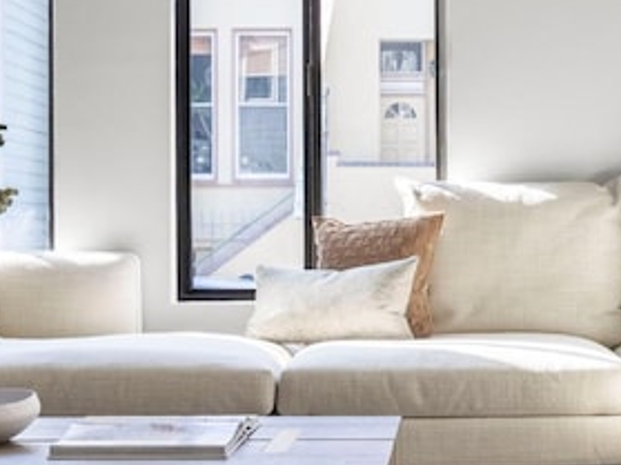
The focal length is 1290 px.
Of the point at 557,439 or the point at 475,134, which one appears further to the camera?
the point at 475,134

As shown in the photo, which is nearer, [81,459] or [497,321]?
[81,459]

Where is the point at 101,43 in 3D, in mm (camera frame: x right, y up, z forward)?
(-724, 660, 4631)

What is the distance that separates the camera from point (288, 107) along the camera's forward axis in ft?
15.7

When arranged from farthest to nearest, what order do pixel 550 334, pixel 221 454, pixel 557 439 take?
pixel 550 334 > pixel 557 439 > pixel 221 454

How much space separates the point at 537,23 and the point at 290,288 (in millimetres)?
1340

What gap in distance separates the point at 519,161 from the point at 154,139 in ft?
4.19

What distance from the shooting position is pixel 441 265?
411 cm

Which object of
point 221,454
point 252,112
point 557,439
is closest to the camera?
point 221,454

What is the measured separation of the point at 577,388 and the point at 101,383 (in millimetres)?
1232

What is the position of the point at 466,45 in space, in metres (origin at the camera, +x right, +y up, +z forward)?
(0.54, 0.66, 4.51)

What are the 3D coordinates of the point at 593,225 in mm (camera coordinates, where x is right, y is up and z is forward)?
(908, 22, 4098)

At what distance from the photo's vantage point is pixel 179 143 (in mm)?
4716

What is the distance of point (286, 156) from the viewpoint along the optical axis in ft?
15.7

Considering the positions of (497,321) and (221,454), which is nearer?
(221,454)

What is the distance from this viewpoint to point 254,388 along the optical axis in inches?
132

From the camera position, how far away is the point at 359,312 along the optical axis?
3866 millimetres

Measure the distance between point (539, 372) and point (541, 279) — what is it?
2.53 feet

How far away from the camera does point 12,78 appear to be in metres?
4.87

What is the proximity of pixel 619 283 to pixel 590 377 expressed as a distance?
815mm

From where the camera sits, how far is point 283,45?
4774 millimetres

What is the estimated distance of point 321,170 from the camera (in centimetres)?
474

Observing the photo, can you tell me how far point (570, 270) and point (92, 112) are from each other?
1766 mm
